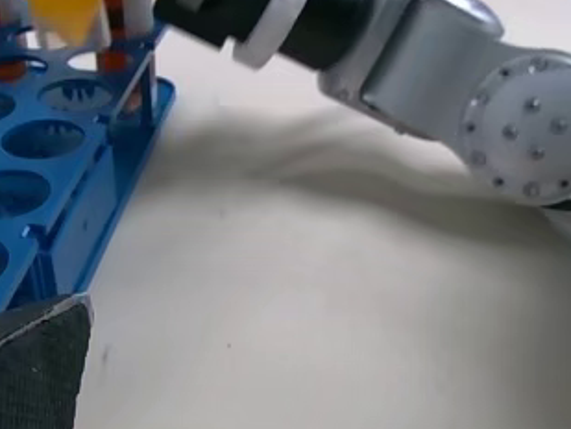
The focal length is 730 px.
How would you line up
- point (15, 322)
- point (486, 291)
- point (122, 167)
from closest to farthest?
point (15, 322), point (486, 291), point (122, 167)

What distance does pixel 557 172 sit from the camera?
0.890 feet

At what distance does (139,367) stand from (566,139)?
166mm

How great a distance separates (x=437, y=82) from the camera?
0.28m

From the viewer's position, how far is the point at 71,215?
23.7 centimetres

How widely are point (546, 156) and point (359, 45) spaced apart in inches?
3.14

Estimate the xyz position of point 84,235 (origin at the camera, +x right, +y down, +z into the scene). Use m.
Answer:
(-0.070, 0.008, 0.256)

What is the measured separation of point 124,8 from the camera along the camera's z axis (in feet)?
1.01

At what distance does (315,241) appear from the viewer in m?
0.28

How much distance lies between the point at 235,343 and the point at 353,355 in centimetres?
3.8

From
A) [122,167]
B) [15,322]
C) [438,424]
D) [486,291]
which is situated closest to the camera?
[15,322]

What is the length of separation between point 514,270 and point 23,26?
0.750 ft

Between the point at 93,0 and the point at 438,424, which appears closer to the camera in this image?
the point at 438,424

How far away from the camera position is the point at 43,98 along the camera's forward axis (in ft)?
0.92

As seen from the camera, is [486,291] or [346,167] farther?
[346,167]

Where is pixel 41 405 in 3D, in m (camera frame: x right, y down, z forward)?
(-0.028, 0.022, 0.082)

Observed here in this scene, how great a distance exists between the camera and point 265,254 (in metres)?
0.28

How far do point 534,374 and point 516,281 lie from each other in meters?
0.04

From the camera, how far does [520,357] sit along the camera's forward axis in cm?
23.5

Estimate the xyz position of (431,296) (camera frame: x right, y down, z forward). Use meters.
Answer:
(0.051, 0.029, 0.259)

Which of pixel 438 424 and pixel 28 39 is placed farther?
pixel 28 39

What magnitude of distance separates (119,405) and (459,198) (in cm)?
16.6

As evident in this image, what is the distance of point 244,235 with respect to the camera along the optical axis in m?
0.28
